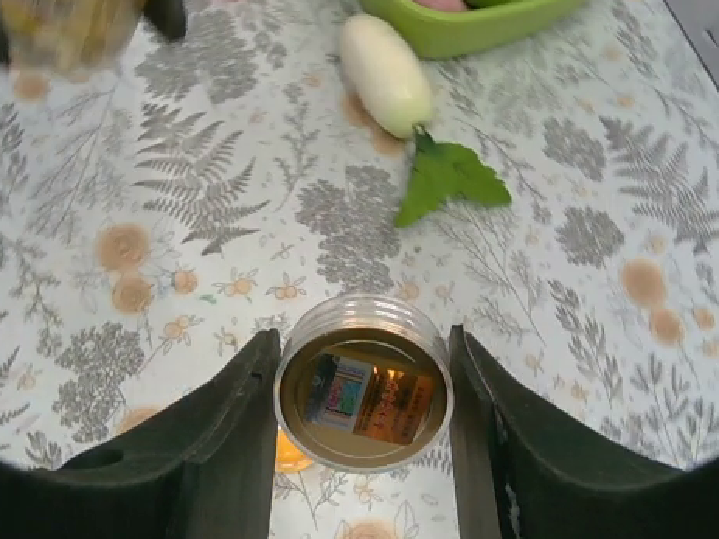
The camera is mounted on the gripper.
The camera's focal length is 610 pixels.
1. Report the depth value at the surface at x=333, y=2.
60 cm
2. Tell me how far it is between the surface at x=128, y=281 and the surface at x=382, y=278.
19 cm
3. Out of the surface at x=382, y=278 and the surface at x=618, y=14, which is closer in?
the surface at x=382, y=278
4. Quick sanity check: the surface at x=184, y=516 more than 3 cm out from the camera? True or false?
true
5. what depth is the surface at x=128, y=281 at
46 cm
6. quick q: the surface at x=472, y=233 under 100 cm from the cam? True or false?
true
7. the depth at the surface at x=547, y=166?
55 cm
